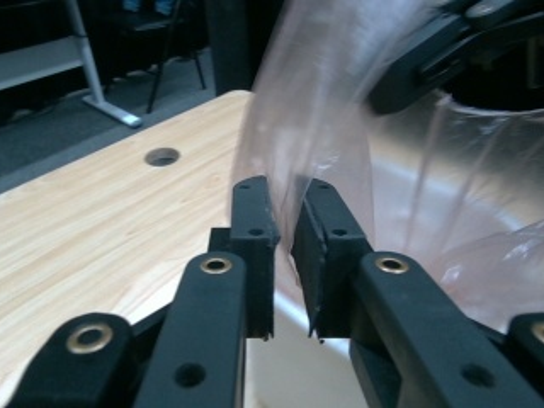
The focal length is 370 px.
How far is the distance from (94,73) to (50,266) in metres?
1.883

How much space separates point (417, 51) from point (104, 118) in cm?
209.7

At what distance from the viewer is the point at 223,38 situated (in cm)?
147.1

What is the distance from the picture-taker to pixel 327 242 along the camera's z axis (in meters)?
0.079

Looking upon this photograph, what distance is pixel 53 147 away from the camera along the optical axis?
170.9cm

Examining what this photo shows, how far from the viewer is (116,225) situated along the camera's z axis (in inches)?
15.99

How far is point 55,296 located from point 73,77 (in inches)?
84.38

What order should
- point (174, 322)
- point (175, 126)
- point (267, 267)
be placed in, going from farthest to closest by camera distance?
1. point (175, 126)
2. point (267, 267)
3. point (174, 322)

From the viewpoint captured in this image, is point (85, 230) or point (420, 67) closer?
point (420, 67)

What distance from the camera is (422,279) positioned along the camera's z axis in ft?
0.229

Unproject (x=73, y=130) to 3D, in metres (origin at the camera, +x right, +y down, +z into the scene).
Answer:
(-1.017, -0.379, 1.834)

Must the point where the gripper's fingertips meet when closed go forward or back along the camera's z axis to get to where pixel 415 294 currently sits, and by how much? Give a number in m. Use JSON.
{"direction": "back", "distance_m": 0.047}

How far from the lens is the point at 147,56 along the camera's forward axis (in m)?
2.318

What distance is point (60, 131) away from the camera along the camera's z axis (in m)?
1.821

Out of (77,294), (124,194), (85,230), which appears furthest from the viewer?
(124,194)

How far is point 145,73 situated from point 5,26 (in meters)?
0.825

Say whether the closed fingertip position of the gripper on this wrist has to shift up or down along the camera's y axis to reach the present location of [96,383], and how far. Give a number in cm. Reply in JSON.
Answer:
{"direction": "down", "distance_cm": 2.2}

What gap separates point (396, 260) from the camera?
0.076 m

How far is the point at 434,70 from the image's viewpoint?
0.135m

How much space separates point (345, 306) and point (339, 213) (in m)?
0.022

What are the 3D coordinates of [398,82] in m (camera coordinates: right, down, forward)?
(0.046, -0.044, 0.136)

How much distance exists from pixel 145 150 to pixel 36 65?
1667 millimetres

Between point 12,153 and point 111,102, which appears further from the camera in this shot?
point 111,102

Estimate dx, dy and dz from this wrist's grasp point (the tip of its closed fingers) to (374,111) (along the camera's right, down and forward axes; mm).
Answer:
(36, -38, 34)

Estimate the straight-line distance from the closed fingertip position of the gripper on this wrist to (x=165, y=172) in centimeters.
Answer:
40.6

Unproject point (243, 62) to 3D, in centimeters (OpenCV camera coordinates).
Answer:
(-11.8, -59.1, 153.2)

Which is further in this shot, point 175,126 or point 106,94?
point 106,94
